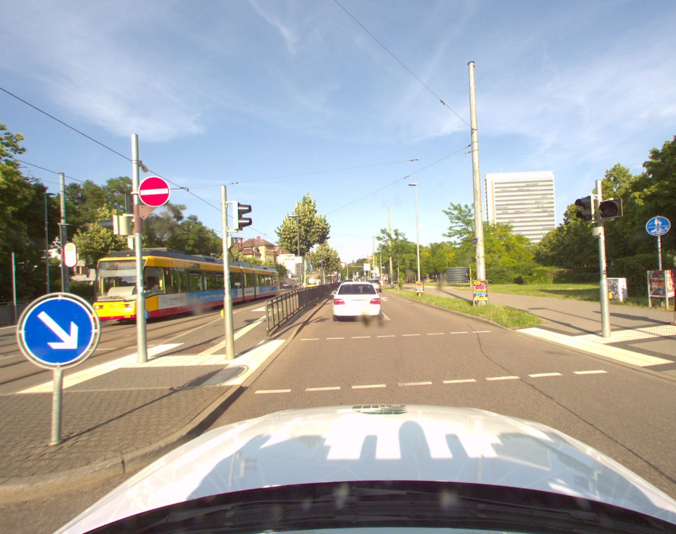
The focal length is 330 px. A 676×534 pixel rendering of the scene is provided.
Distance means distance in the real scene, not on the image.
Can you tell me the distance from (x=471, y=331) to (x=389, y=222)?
37.9 metres

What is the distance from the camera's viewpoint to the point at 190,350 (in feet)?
25.5

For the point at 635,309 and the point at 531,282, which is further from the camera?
the point at 531,282

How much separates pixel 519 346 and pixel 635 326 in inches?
133

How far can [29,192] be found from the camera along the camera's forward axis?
76.1 ft

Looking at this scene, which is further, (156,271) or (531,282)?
(531,282)

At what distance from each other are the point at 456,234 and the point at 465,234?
56.6 inches

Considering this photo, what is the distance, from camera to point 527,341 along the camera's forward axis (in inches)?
279

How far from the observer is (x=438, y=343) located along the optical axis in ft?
24.6

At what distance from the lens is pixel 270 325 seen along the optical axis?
10965 millimetres

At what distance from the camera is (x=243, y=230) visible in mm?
7220

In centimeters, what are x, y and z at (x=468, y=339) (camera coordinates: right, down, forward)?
(323, 175, 778)

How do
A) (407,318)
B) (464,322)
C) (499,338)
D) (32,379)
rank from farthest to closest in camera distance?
(407,318)
(464,322)
(499,338)
(32,379)

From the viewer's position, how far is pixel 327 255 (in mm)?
40129

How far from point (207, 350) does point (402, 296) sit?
20893mm

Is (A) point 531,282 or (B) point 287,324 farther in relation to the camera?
(A) point 531,282

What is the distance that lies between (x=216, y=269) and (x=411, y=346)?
17726mm

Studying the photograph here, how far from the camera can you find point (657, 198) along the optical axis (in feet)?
64.6

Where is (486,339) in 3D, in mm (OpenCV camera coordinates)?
(3602, 1728, 7610)

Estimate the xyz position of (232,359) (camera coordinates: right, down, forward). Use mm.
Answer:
(-2048, 1798, 6737)

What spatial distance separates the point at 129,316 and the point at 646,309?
19.0 m

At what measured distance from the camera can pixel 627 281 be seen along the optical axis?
13.9 meters

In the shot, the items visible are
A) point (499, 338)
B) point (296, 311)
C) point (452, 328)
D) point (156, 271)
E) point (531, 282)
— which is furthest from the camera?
point (531, 282)
